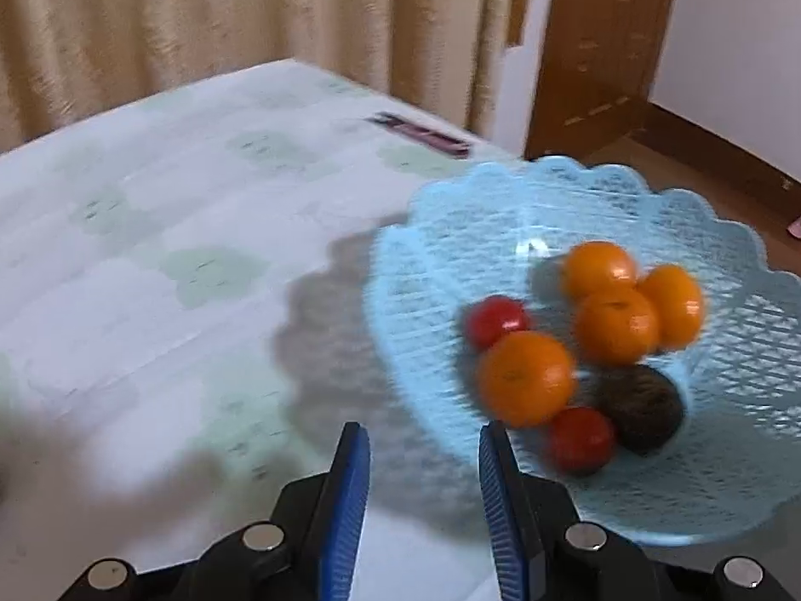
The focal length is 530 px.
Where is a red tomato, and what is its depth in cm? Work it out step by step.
Pixel: (497, 316)
Edges: (466, 333), (524, 306)
Apparent span = √((524 - 466)² + (333 - 306)²) = 64 px
Physical span ≈ 2.9 cm
Depth = focal length · physical span / apparent span = 530 · 2.9 / 64 = 24.0 cm
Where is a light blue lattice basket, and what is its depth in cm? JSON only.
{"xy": [762, 420], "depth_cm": 19.8}
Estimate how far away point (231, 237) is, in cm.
30.0
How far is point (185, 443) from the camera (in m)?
0.20
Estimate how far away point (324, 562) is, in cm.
7.2
